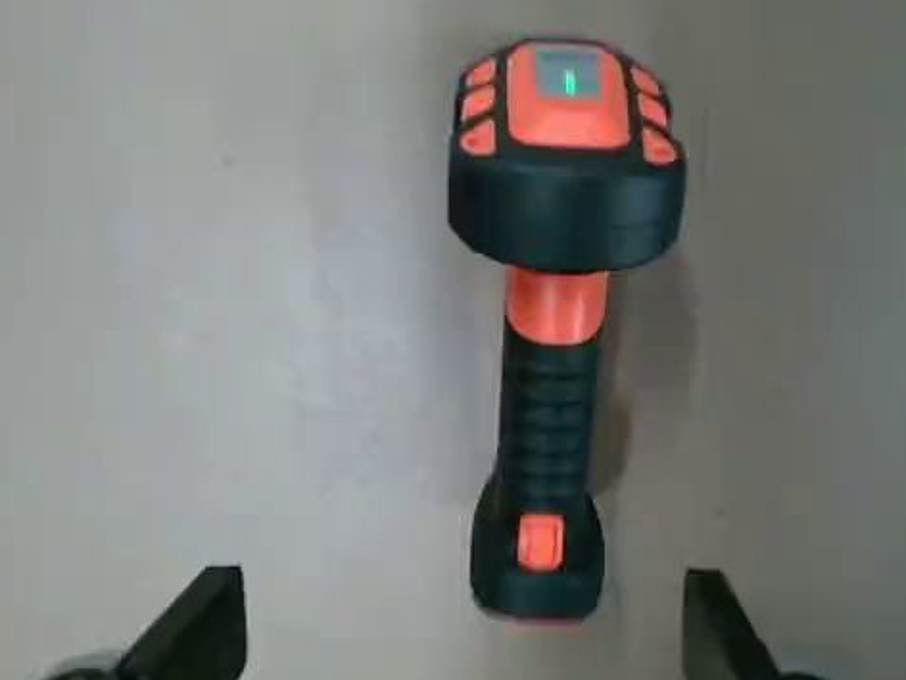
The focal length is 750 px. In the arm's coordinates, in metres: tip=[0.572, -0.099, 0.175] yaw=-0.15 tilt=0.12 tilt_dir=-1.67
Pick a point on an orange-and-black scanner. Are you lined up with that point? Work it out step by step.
Orange-and-black scanner: at (567, 156)
Going straight down, the gripper lands at: (492, 359)
Gap right in the image ≈ 0.025 m
Gap up in the image ≈ 0.087 m
Image right, in the arm's axes = (cos(yaw), sin(yaw)) = (cos(-0.15), sin(-0.15)) = (0.989, -0.149)
Image up, in the arm's axes = (-sin(yaw), cos(yaw)) = (0.149, 0.989)
Move = gap right · image right + gap up · image up = 0.025 · (0.989, -0.149) + 0.087 · (0.149, 0.989) = (0.038, 0.082) m
Goal = tip + move = (0.572, -0.099) + (0.038, 0.082) = (0.610, -0.017) m
Length of the move = √(0.038² + 0.082²) = 0.090 m
Lined up (within 0.02 m)? 0.090 ≥ 0.02, so no
